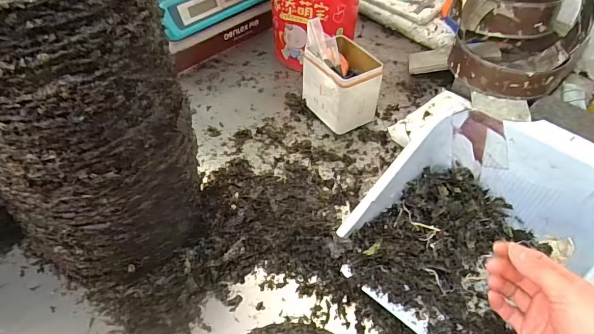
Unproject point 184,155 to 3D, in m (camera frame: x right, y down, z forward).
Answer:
(-0.123, -0.013, 0.425)

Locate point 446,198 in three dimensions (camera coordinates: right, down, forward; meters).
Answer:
(0.195, 0.041, 0.506)

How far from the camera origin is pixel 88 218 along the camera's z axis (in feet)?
1.214

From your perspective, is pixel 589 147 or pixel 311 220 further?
pixel 311 220

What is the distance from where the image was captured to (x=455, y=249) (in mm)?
485

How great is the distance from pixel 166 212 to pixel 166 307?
0.111 metres

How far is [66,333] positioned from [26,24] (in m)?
0.342

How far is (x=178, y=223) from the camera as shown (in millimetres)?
466

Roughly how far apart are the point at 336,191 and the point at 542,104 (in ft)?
1.197

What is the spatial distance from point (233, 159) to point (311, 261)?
0.701 feet

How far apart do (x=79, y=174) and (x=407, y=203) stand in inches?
15.47

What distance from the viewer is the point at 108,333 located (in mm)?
434

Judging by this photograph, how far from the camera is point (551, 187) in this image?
1.531 ft

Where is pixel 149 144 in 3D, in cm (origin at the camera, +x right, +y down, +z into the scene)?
(-13.9, -2.1, 36.5)

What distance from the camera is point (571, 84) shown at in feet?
2.181

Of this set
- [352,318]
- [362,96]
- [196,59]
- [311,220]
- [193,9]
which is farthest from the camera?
[196,59]

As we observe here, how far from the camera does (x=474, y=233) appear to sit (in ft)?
1.604

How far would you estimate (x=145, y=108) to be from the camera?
0.349 metres

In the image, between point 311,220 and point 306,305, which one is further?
point 311,220

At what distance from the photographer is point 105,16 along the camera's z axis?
0.292 meters

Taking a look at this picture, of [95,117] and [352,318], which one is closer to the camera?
[95,117]

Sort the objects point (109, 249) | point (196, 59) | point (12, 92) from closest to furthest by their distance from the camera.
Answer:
point (12, 92) < point (109, 249) < point (196, 59)

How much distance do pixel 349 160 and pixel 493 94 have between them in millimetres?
255
